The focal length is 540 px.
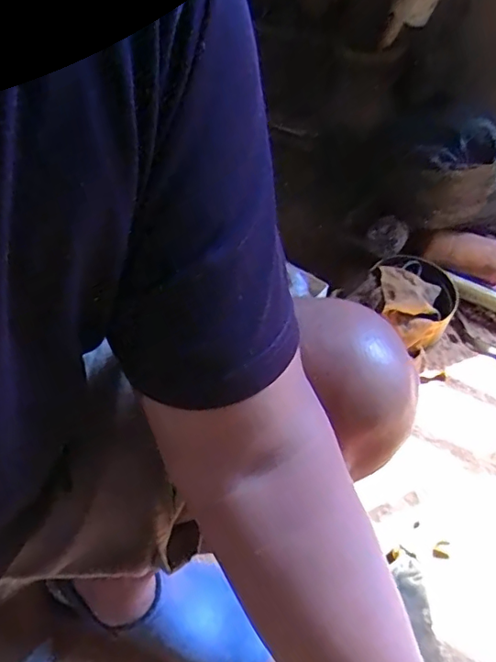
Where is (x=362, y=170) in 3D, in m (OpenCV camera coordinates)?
(0.205, -0.289, 0.963)

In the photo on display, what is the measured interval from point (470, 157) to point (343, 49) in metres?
0.351

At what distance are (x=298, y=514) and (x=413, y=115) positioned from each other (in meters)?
0.820

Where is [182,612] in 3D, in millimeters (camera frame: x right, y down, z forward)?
(-73, 315, 604)

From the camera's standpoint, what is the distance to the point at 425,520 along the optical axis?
0.742 metres

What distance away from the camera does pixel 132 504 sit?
0.371m

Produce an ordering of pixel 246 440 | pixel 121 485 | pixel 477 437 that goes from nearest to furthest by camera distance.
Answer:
1. pixel 246 440
2. pixel 121 485
3. pixel 477 437

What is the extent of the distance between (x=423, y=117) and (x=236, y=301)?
32.02 inches

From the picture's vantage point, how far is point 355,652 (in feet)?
0.947

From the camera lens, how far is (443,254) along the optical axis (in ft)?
3.321

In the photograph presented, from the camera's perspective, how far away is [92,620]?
0.573 metres

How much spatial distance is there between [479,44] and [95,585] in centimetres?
96.8

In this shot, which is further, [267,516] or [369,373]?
[369,373]

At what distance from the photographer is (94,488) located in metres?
0.377

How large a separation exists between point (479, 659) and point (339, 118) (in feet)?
2.835

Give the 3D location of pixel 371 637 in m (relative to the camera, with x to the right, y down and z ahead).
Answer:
(0.066, 0.164, 0.291)

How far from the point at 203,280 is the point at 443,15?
0.929 metres

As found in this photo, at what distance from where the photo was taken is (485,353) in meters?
0.946

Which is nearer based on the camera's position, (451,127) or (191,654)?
(191,654)

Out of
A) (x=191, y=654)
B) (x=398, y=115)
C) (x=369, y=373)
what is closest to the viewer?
(x=369, y=373)

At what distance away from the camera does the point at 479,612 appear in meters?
0.666

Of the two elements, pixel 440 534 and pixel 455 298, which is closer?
pixel 440 534

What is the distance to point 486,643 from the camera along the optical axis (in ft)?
2.111
